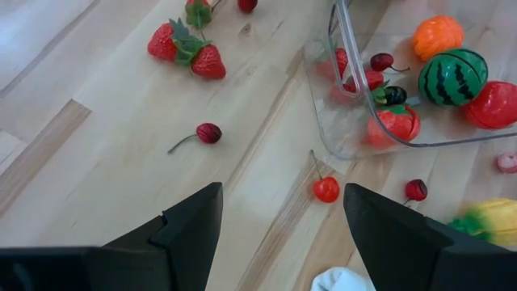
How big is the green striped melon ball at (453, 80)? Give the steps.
Actual size ≈ 5.8 cm
Edge pixels: (453, 49), (453, 105)
Size in the image = 105 - 49 = 56 px
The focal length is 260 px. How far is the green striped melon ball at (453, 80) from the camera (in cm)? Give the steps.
Distance = focal length * actual size / size in the image = 260 * 5.8 / 56 = 26.9 cm
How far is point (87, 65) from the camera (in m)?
0.25
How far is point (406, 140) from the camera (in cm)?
26.2
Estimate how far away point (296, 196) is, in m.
0.26
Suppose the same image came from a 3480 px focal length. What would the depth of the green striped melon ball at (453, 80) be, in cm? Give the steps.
Distance = focal length * actual size / size in the image = 3480 * 5.8 / 56 = 360.4 cm
